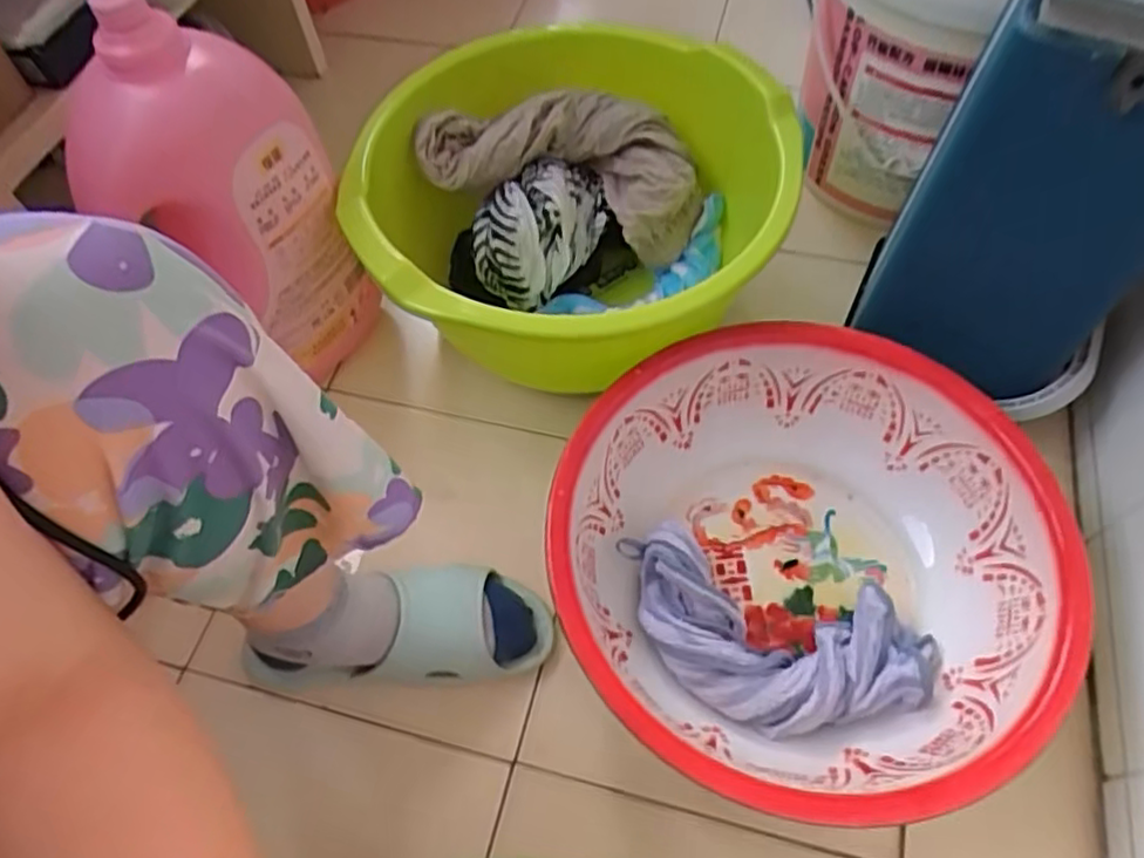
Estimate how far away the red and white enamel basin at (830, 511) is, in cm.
60.7
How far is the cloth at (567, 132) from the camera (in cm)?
77.5
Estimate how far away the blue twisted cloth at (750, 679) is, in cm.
60.0
